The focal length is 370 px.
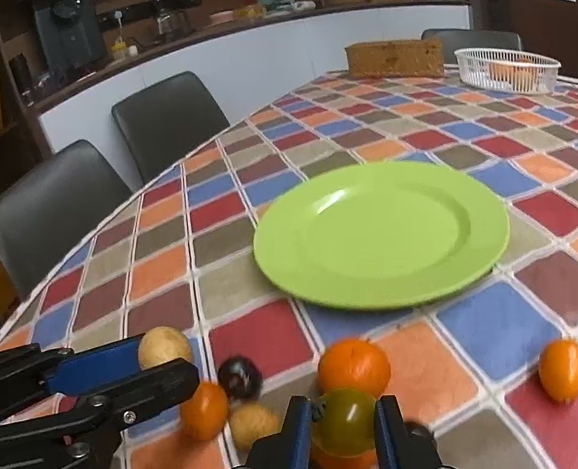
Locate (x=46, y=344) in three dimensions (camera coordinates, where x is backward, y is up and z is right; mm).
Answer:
(-328, -102, -269)

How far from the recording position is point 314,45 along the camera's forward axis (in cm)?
195.6

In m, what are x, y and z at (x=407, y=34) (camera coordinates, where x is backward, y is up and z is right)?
(-1.704, 1.103, 0.574)

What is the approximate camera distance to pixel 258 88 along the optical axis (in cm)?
162.9

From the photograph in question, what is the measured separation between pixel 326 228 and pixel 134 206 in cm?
36.0

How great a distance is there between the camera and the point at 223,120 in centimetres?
128.3

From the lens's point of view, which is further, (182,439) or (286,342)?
(286,342)

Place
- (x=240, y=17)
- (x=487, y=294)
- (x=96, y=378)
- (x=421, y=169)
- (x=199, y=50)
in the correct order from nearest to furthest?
(x=96, y=378) < (x=487, y=294) < (x=421, y=169) < (x=199, y=50) < (x=240, y=17)

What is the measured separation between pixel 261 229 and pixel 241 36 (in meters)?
1.466

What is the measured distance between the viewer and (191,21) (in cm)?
171.8

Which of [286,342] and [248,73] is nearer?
[286,342]

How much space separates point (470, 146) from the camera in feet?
1.481

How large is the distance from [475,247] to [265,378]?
0.599 ft

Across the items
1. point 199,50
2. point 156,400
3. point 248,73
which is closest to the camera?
point 156,400

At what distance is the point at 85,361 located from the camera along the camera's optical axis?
0.471 feet

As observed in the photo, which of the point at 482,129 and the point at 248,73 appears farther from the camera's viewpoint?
the point at 248,73

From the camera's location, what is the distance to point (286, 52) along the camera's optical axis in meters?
1.782

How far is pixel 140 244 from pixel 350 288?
29.8 centimetres

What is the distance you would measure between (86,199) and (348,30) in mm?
1649

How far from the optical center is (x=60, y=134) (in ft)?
2.944

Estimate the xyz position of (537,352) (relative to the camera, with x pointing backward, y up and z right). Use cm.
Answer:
(-18.3, -6.9, 15.4)

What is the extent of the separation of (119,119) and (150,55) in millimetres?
298

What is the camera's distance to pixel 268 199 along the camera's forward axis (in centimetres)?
43.4
